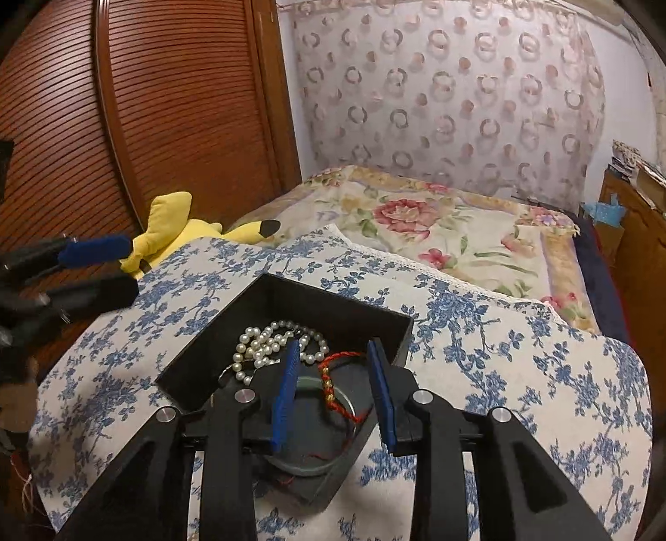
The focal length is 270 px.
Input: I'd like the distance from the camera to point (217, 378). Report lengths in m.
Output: 0.184 m
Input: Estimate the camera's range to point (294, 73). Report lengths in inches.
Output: 67.2 in
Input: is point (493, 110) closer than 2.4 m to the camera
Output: yep
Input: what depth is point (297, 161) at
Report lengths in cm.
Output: 206.7 cm
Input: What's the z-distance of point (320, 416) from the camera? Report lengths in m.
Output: 0.167 m
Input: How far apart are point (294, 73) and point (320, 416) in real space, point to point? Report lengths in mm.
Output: 2322 mm
